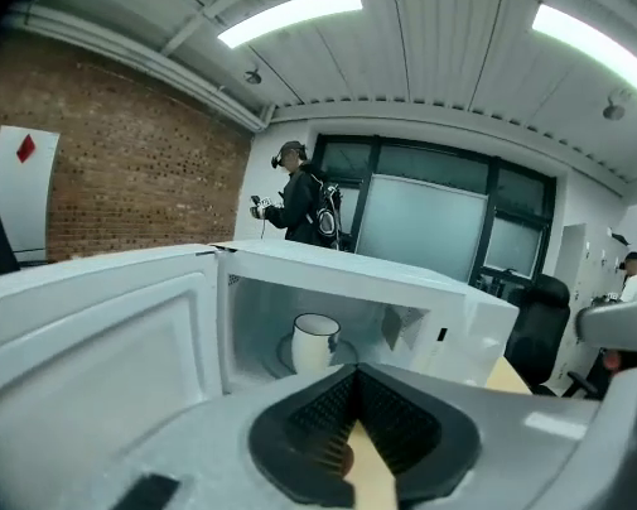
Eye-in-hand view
(1) What is the distance between the camera and the surface at (462, 176)?
Solution: 2.03 meters
(2) Depth reading at the surface at (326, 304)?
Solution: 0.52 meters
(3) Taking depth into account, what's the distance between the surface at (459, 379) and the surface at (443, 124)?
Solution: 2.64 meters
(4) Of the surface at (264, 179) and the surface at (459, 379), which one is farther from the camera?
Solution: the surface at (264, 179)
